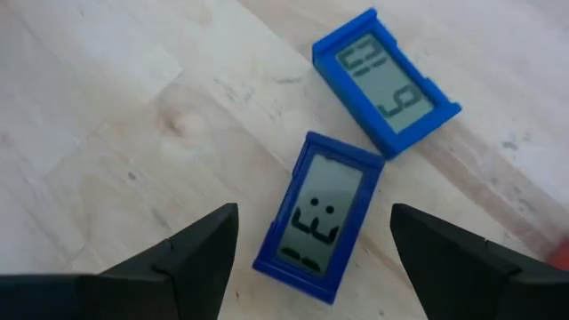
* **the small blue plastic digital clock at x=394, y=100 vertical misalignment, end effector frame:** up 38 millimetres
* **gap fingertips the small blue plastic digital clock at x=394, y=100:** 61 millimetres
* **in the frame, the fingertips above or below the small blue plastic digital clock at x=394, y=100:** below
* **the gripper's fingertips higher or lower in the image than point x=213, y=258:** higher
